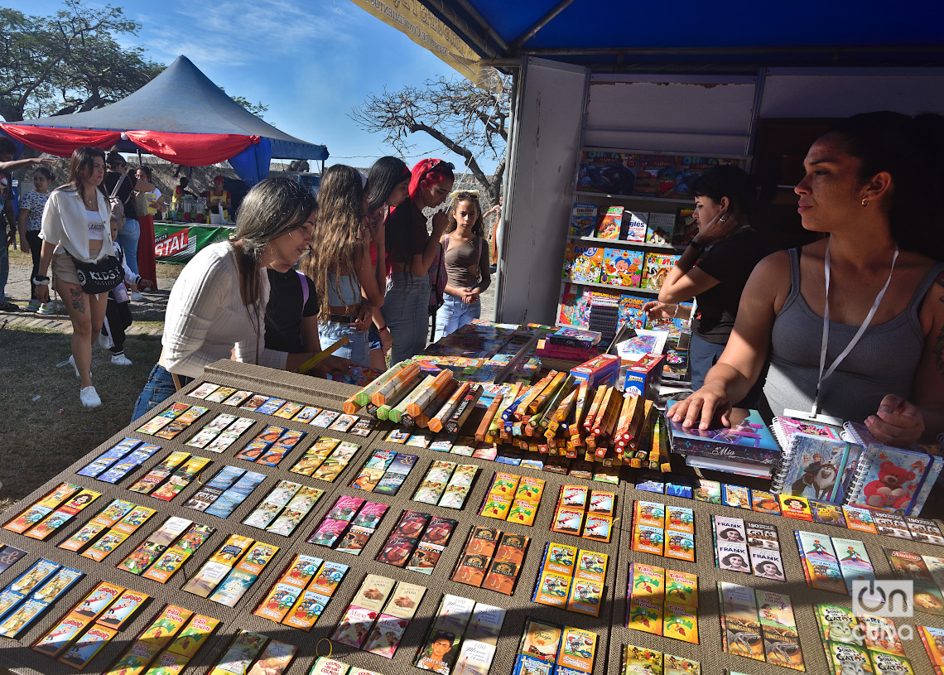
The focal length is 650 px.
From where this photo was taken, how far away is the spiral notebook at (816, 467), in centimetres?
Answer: 99.5 cm
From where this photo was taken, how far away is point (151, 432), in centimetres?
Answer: 113.9 cm
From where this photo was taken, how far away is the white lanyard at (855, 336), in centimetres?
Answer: 112.5 cm
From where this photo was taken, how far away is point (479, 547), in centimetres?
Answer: 91.4 cm
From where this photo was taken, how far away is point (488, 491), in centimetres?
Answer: 102.0 cm
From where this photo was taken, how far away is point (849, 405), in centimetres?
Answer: 116.4 cm
